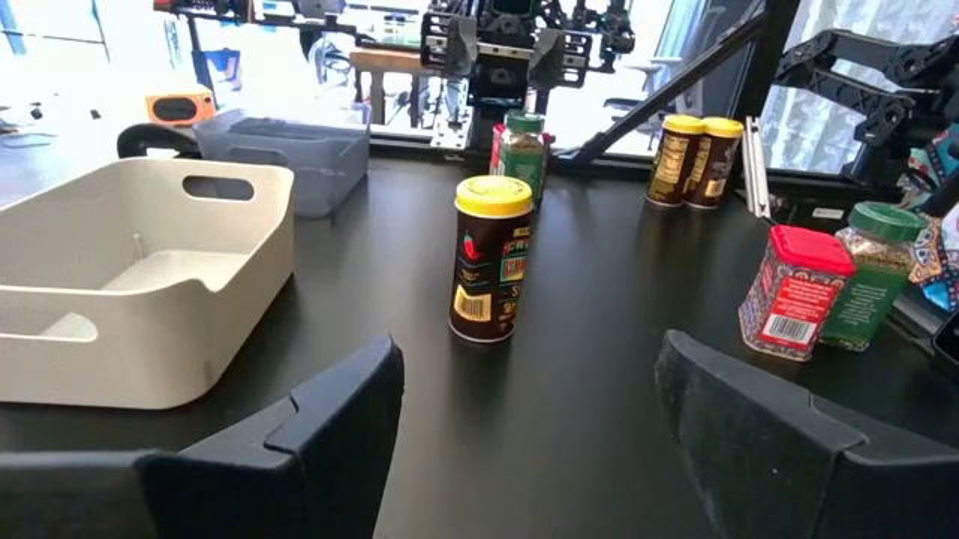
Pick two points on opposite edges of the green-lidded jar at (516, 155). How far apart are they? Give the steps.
Actual size ~ 5.2 cm
Edge pixels: (500, 152), (544, 160)
Size in the image = sqrt((544 - 500)**2 + (160 - 152)**2) = 45 px
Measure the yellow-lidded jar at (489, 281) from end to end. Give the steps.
Actual size ~ 12.1 cm
Edge pixels: (486, 342), (495, 178)
Size in the image = sqrt((495 - 486)**2 + (342 - 178)**2) = 164 px
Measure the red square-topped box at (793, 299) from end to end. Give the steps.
Actual size ~ 9.7 cm
Edge pixels: (771, 354), (820, 233)
Size in the image = sqrt((820 - 771)**2 + (354 - 233)**2) = 131 px
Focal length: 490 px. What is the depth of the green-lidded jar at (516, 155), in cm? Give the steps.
Depth = focal length * actual size / size in the image = 490 * 5.2 / 45 = 56.6 cm
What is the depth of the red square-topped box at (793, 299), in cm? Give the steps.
Depth = focal length * actual size / size in the image = 490 * 9.7 / 131 = 36.3 cm
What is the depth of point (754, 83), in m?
0.67
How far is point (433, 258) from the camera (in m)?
0.48
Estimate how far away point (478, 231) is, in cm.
31.7
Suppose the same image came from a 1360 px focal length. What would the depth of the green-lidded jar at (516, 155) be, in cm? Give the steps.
Depth = focal length * actual size / size in the image = 1360 * 5.2 / 45 = 157.2 cm
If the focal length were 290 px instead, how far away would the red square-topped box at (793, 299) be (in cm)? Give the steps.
Depth = focal length * actual size / size in the image = 290 * 9.7 / 131 = 21.5 cm
